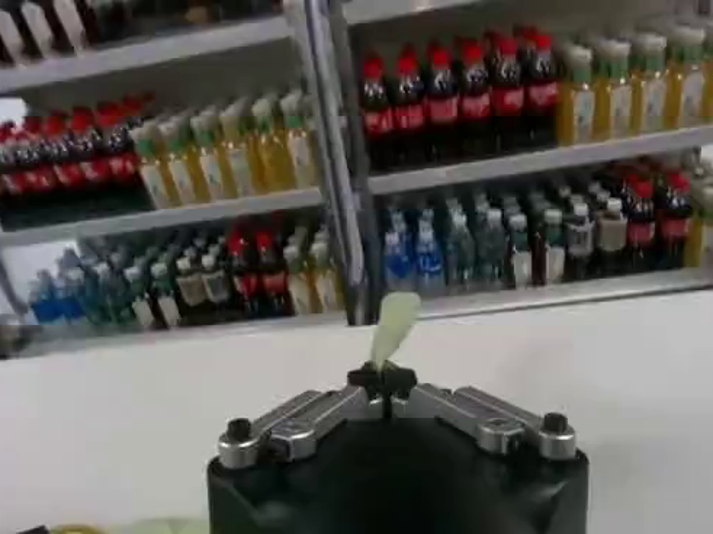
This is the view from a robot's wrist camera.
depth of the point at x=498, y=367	35.8 centimetres
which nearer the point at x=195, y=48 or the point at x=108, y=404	The point at x=108, y=404
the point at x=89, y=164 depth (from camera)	115.9 centimetres
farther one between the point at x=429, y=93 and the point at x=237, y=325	The point at x=237, y=325
